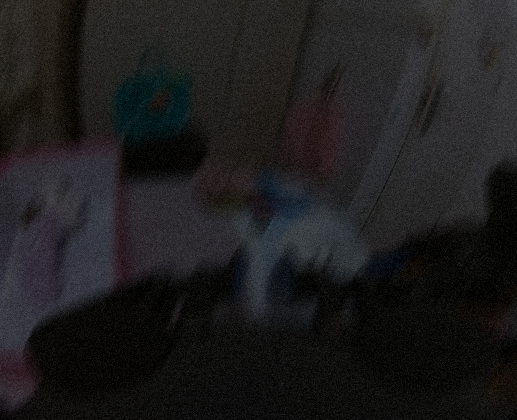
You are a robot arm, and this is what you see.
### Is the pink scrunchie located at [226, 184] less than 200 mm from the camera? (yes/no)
No

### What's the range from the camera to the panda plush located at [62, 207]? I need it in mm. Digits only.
228

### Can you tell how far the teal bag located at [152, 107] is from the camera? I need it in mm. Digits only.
771

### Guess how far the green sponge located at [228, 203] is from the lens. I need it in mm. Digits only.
380

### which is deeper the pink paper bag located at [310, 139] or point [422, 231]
point [422, 231]

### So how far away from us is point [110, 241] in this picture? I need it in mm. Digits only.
284

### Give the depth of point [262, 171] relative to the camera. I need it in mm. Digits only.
1370

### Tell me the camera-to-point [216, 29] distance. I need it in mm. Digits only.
863

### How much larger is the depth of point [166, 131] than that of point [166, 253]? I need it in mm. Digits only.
593

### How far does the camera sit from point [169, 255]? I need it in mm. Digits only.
299

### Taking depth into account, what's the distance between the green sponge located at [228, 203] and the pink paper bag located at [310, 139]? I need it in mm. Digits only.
732

